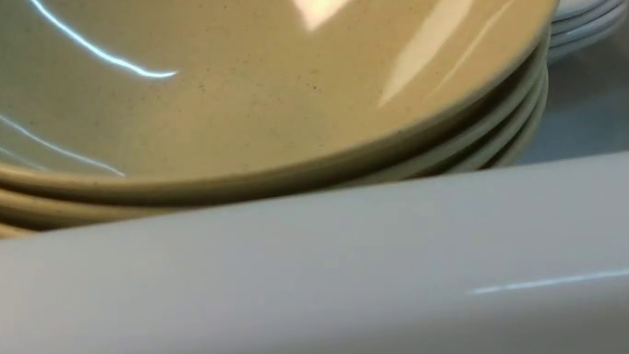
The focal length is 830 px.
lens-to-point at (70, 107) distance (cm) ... 31.8
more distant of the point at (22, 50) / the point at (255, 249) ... point at (22, 50)
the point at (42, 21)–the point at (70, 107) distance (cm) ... 3.7
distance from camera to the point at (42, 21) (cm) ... 32.7
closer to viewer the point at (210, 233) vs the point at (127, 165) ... point at (210, 233)
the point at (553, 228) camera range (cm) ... 13.6
